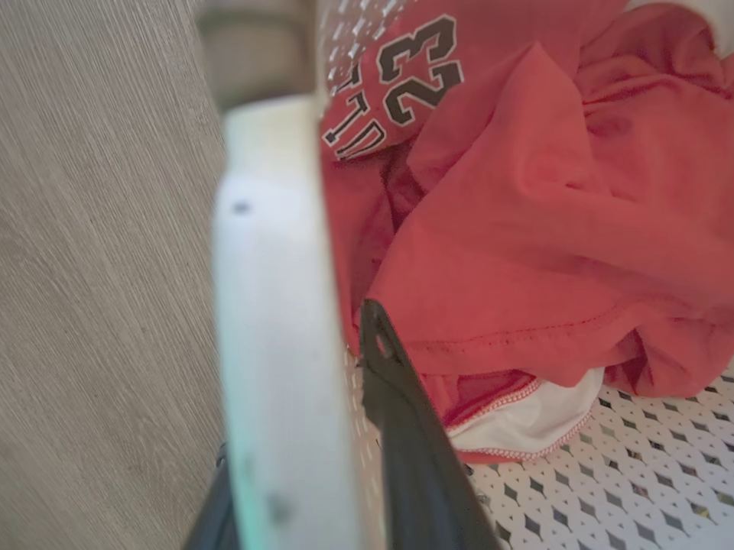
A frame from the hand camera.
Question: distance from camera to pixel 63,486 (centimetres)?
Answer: about 38.8 cm

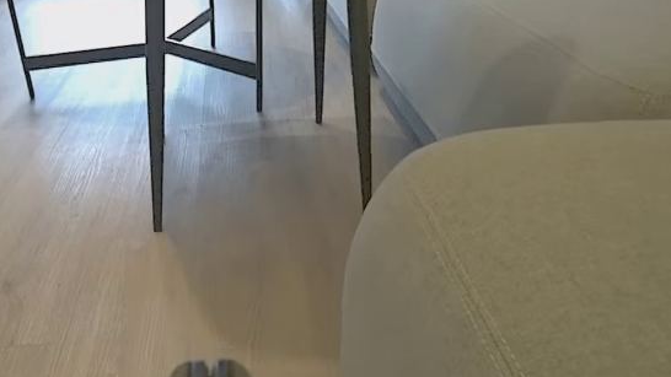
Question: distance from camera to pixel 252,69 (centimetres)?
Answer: about 170.5 cm

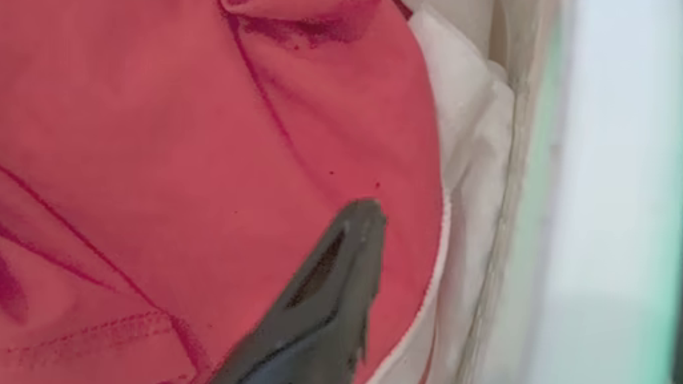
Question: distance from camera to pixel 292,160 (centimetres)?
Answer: about 17.4 cm

